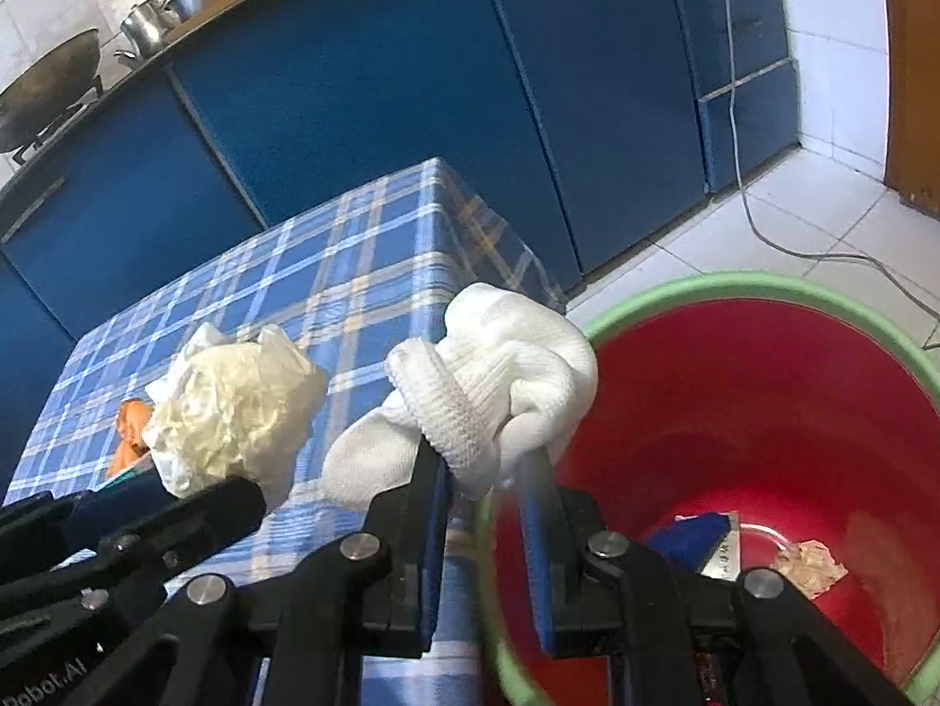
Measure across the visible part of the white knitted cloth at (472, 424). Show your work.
True size ≈ 3.6 cm
Endpoints: (386, 371), (522, 455)
Size in the image = √((522 - 386)² + (455 - 371)²) = 160 px
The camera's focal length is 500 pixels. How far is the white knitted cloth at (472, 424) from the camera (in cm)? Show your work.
Distance from the camera = focal length · true size / size in the image = 500 · 3.6 / 160 = 11.2 cm
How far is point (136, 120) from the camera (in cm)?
52.4
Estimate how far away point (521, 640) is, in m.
0.19
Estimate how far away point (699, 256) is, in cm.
101.3
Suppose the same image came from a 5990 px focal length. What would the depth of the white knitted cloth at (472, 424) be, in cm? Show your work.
Distance from the camera = focal length · true size / size in the image = 5990 · 3.6 / 160 = 134.8 cm
